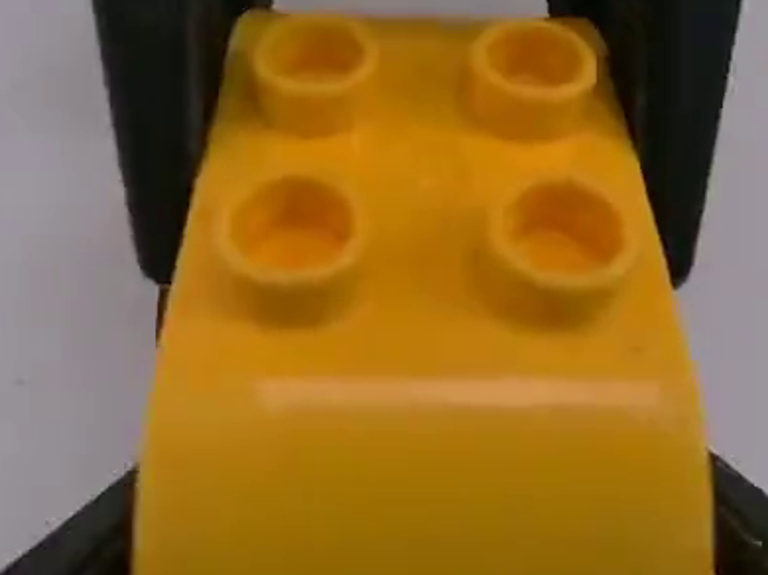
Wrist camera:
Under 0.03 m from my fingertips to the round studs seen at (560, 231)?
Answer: Nope.
